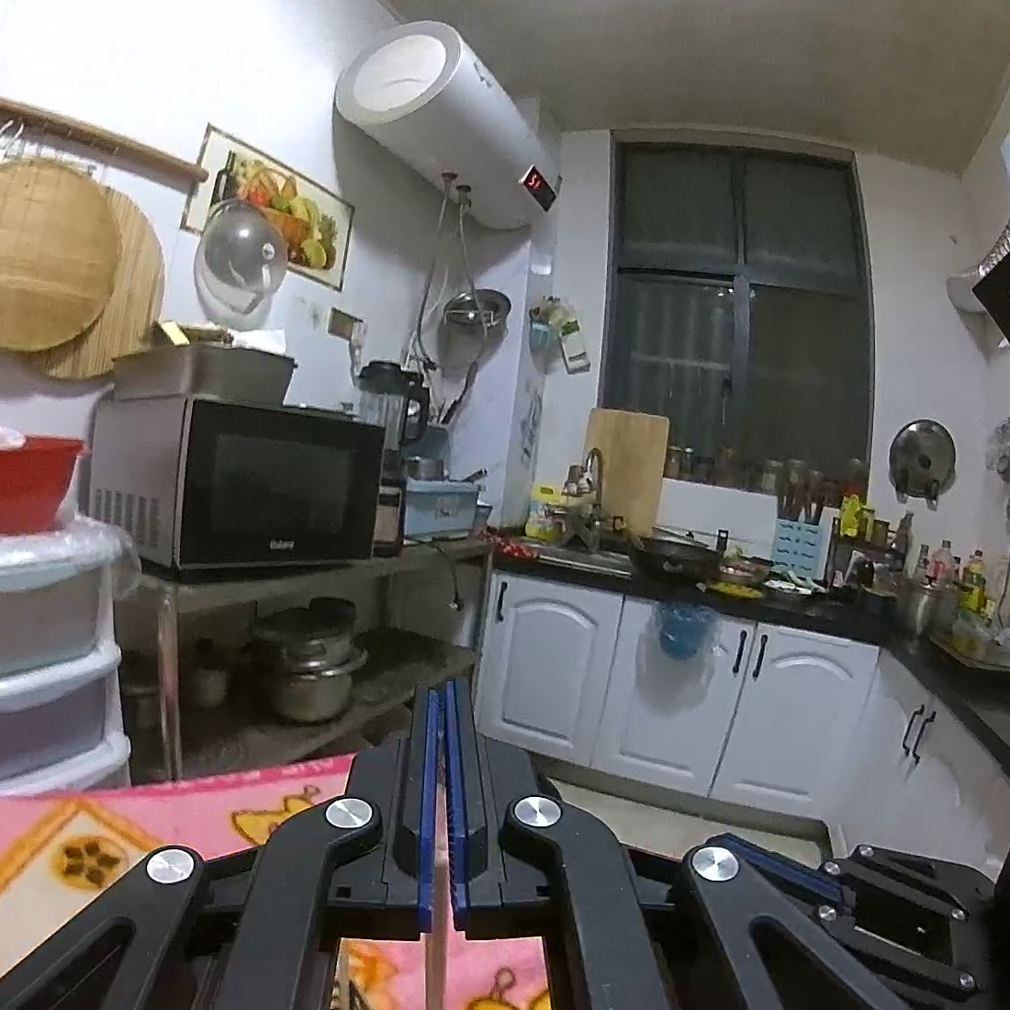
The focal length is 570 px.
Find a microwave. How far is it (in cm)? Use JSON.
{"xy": [257, 485], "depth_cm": 86.3}
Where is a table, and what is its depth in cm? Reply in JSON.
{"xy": [0, 866], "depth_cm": 39.9}
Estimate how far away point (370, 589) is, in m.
1.900
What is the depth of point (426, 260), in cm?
179.1
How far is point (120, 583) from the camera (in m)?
0.751
